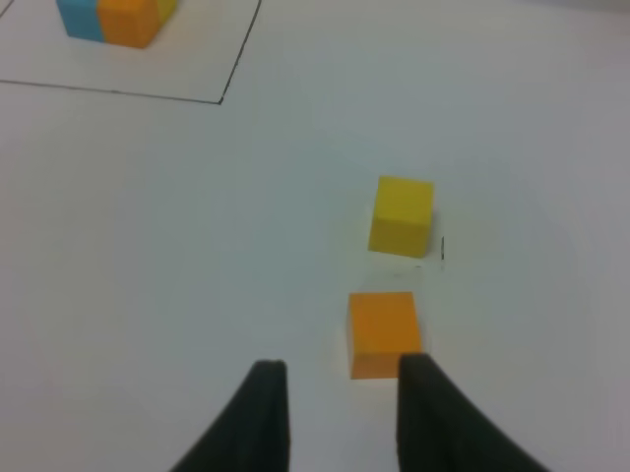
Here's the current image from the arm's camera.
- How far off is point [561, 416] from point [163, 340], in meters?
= 0.328
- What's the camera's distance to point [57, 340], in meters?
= 0.390
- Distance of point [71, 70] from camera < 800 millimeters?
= Yes
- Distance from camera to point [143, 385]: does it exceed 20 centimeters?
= No
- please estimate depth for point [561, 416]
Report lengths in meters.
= 0.099
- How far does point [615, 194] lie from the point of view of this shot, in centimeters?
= 48.8
